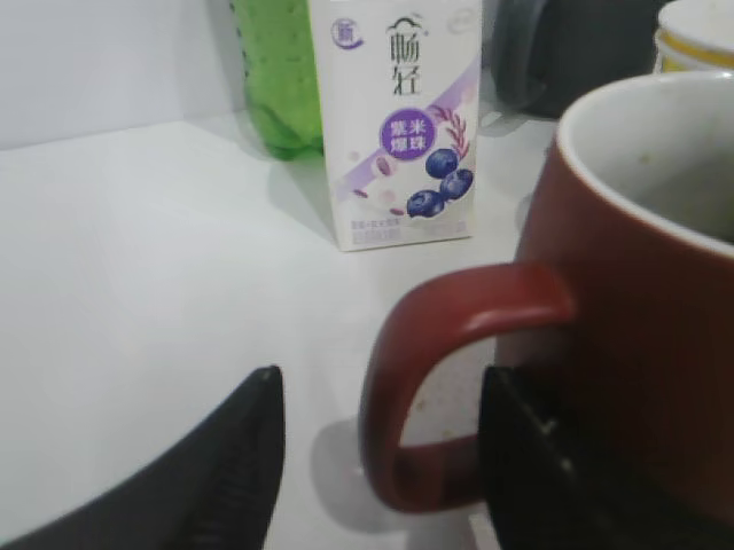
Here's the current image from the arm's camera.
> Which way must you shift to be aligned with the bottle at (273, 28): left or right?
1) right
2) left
2) left
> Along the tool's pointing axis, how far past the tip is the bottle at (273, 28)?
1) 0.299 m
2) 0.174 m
2) 0.174 m
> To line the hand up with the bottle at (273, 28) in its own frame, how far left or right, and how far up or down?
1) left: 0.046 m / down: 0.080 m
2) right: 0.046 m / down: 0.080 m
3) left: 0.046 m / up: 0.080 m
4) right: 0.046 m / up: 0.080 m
3) left: 0.046 m / up: 0.080 m
